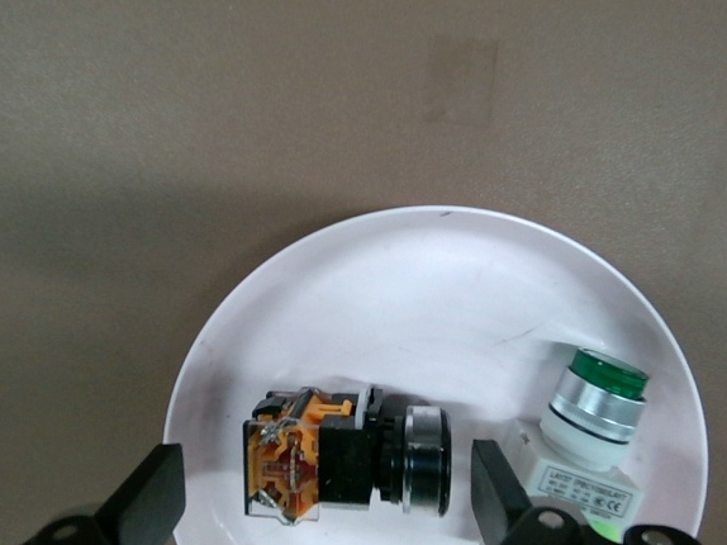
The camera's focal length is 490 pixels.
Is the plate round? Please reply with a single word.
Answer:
Yes
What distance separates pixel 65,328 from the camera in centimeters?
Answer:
around 18.2cm
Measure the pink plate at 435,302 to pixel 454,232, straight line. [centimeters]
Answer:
around 2.6cm
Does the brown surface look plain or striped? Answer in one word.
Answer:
Plain
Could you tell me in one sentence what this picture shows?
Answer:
Two electrical components, one black and orange and the other white with a green cap, lie on a pale round plate on a brown surface, with dark gripper fingers at the bottom edge.
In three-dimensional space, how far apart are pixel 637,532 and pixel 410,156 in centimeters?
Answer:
around 12.5cm
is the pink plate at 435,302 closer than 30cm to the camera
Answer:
yep
